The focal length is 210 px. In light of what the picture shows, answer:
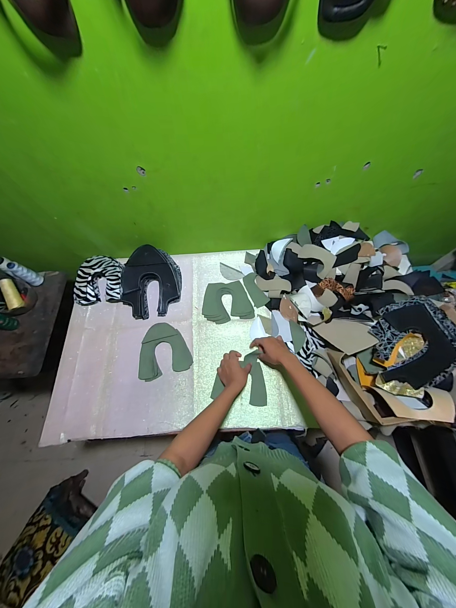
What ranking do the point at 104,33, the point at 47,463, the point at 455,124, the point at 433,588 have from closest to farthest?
the point at 433,588 → the point at 104,33 → the point at 455,124 → the point at 47,463

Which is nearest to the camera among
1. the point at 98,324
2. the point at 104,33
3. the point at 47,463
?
the point at 104,33

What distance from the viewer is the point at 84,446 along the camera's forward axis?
4.204 feet

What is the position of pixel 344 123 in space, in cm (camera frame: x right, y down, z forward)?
(24.6, -38.2, 45.3)

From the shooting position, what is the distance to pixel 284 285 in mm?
726

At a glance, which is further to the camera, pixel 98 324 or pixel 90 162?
pixel 98 324

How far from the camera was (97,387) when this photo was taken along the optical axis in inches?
26.25

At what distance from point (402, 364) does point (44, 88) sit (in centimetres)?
94.3

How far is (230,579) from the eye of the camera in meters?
0.170

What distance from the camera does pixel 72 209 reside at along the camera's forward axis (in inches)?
26.04

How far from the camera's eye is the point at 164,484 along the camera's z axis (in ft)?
0.955

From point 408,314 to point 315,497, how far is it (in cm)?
51.7

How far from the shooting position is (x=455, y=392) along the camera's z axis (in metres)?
0.525

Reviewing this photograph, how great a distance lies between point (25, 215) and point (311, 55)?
2.866 feet

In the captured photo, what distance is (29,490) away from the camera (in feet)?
4.227

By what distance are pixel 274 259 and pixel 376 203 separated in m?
0.345

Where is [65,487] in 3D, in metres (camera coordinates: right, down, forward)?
(-0.775, 0.871, 1.021)

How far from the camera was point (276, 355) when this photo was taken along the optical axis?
0.559 metres

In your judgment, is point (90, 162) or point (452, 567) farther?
point (90, 162)

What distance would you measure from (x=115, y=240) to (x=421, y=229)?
1.182 metres

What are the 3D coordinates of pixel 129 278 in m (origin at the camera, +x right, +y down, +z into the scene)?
(-0.339, -0.089, 0.741)

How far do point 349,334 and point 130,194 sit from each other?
80.2 cm

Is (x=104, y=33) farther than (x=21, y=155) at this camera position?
No
